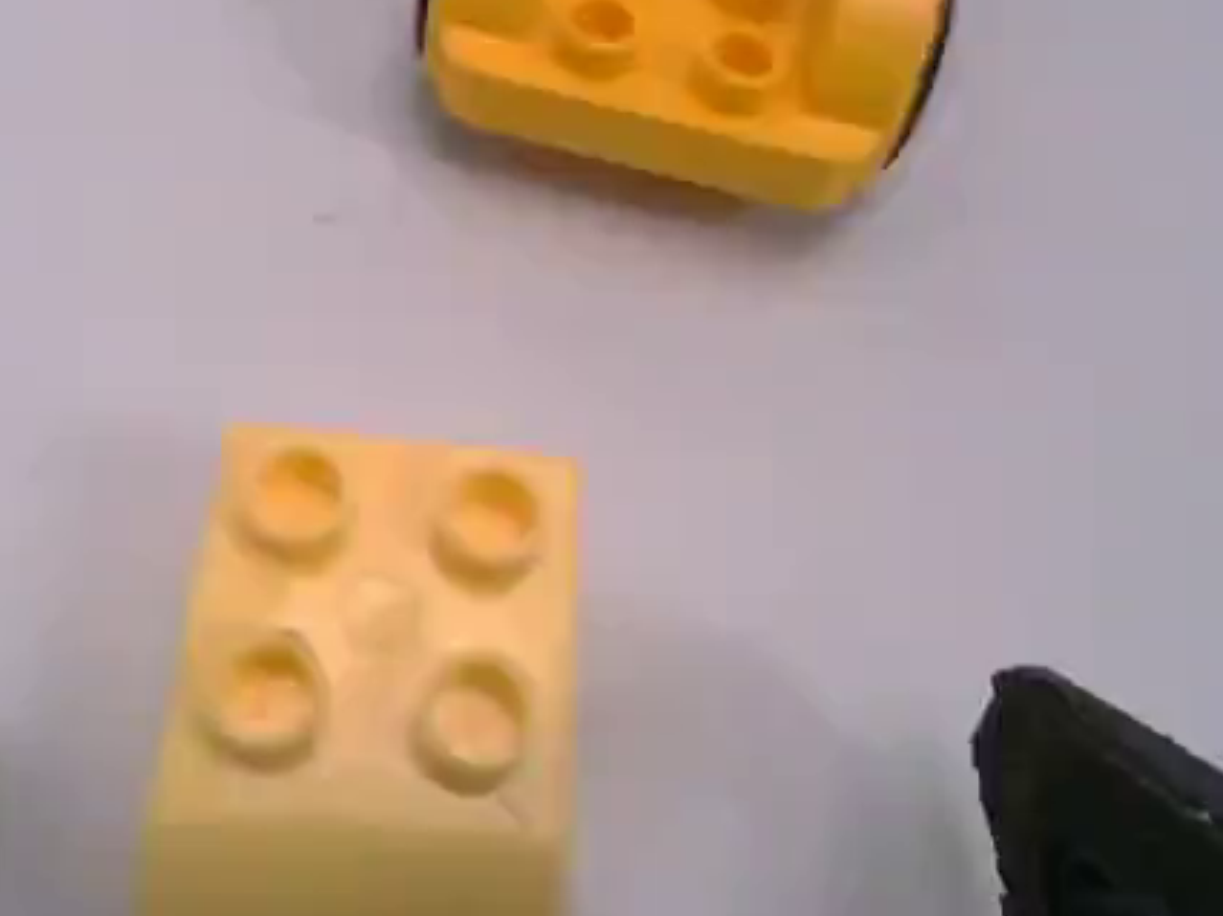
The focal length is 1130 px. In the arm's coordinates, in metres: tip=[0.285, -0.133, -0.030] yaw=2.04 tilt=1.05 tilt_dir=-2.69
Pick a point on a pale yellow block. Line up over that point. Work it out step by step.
Pale yellow block: at (357, 834)
Where the gripper would land: (481, 736)
Offset right in the picture ≈ -0.009 m
Offset up in the picture ≈ -0.009 m
Picture right, in the arm's axes = (cos(yaw), sin(yaw)) = (cos(2.04), sin(2.04)) = (-0.452, 0.892)
Picture up, in the arm's axes = (-sin(yaw), cos(yaw)) = (-0.892, -0.452)
Move = offset right · picture right + offset up · picture up = -0.009 · (-0.452, 0.892) + (-0.009) · (-0.892, -0.452) = (0.012, -0.004) m
Goal = tip + move = (0.285, -0.133) + (0.012, -0.004) = (0.297, -0.137) m
Length of the move = √(0.012² + (-0.004)²) = 0.013 m
Lined up to begin with (within 0.02 m)? 0.013 < 0.02, so yes
